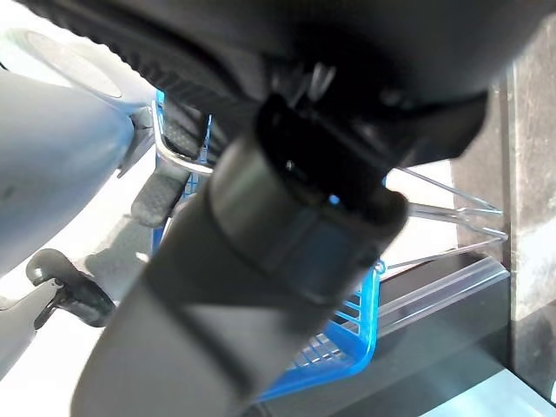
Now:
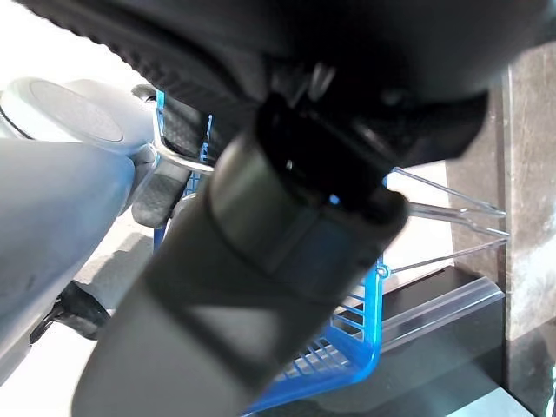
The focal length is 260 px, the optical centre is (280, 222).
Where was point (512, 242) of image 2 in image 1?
[517, 220]
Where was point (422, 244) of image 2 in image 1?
[425, 226]
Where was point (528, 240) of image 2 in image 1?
[533, 217]
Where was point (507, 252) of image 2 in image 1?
[512, 230]
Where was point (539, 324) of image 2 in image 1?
[544, 304]
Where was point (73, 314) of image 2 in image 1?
[76, 300]
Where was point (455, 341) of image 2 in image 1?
[460, 322]
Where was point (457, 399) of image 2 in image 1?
[462, 380]
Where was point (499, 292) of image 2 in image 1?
[504, 271]
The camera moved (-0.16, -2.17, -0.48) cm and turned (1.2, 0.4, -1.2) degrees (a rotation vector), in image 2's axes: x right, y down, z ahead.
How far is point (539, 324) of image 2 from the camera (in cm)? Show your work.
In image 1: (544, 304)
Lens distortion: too large to triangulate
Depth ≈ 57.5 cm
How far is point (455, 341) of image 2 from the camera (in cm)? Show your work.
In image 1: (460, 322)
Lens distortion: small
Without the rotation = (460, 322) rotated by (-1.2, -0.4, 1.2) degrees = (457, 332)
Disparity in y = 332 − 341 = -9 px, too small to triangulate
Depth ≈ 53.3 cm
